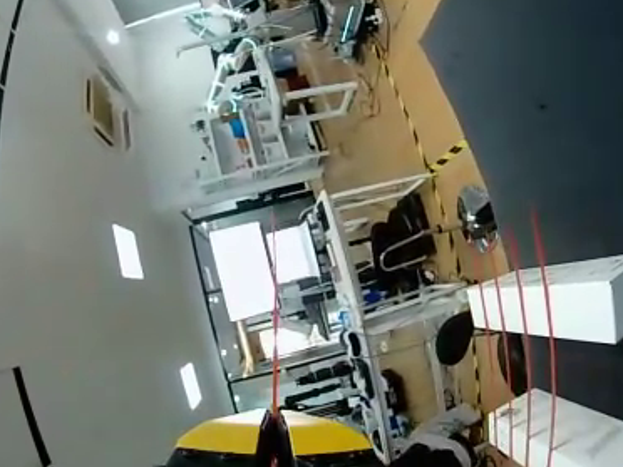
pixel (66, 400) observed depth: 1.66 meters.
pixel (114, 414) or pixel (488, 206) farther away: Pixel (114, 414).
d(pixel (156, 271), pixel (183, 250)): 1.47 meters.
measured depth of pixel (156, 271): 4.32 meters.
